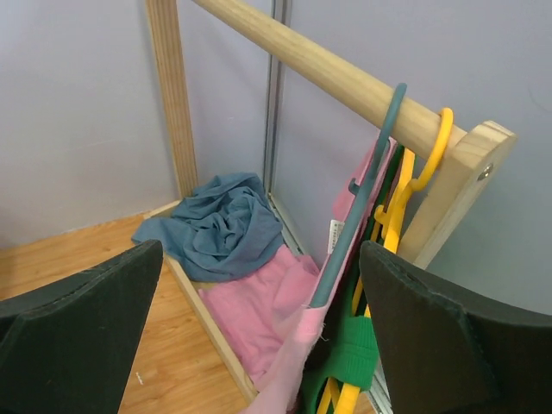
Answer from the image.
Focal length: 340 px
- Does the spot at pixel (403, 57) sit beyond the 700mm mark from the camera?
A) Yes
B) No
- B
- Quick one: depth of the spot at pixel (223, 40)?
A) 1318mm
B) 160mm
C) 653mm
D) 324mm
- C
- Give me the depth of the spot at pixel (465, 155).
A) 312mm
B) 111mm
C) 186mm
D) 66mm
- C
